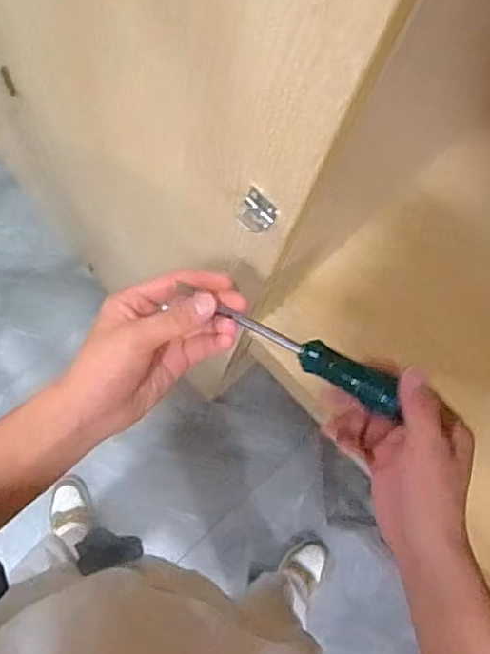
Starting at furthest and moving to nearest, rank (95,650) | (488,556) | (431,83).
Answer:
(431,83) → (488,556) → (95,650)

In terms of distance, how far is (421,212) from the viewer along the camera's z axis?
0.78 m

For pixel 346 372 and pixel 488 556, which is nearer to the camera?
pixel 346 372

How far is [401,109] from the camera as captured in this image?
2.621 feet

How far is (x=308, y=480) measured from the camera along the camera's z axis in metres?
1.33

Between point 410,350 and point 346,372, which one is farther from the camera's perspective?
point 410,350

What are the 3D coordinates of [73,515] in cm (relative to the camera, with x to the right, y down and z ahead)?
(-39.1, 42.9, 124.1)

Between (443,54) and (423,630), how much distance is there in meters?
0.71

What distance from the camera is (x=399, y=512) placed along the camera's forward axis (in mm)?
391

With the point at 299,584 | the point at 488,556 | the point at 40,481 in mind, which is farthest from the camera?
the point at 299,584

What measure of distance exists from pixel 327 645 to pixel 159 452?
552 mm

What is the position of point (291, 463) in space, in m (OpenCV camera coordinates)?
(0.104, 0.321, 1.342)

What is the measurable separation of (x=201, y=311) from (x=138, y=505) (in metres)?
1.06

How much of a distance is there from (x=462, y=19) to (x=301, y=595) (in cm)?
109.2

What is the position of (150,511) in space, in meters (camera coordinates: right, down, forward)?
(-0.225, 0.435, 1.306)

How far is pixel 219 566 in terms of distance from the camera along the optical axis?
1.28 metres

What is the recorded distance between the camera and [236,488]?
1.33 meters

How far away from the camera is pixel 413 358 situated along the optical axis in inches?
28.95

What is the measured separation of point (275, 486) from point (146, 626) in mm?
1017

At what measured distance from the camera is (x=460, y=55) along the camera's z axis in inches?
31.06

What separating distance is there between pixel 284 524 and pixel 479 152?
0.89 meters

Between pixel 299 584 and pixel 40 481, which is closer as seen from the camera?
pixel 40 481

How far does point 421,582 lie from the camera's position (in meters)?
0.38
